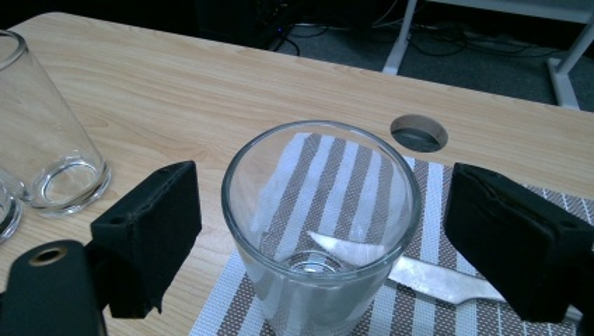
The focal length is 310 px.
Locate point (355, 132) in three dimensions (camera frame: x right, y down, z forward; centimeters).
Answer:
(2.1, -1.3, 10.9)

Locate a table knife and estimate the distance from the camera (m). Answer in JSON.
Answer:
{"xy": [433, 276], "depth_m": 0.183}

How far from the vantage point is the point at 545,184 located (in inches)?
9.17

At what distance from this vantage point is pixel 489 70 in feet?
4.841

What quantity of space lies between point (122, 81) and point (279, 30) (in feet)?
4.759

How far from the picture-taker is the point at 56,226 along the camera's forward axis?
8.43 inches

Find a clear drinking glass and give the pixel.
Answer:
[321, 224]

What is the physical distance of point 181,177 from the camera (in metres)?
0.082

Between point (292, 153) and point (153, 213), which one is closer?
point (153, 213)

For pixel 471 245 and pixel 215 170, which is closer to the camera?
pixel 471 245

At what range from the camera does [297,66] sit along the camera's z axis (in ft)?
1.130

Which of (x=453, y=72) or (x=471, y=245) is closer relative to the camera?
(x=471, y=245)

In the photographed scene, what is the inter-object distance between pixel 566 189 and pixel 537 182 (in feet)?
0.065

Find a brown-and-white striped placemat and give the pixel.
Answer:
[420,210]

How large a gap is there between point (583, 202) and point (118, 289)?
29.4 cm

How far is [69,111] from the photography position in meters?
0.200

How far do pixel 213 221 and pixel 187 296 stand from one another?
0.170 ft

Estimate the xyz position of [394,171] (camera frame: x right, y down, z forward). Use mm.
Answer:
(34, 1, 104)

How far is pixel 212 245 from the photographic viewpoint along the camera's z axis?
0.667ft

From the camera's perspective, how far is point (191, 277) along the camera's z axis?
189mm
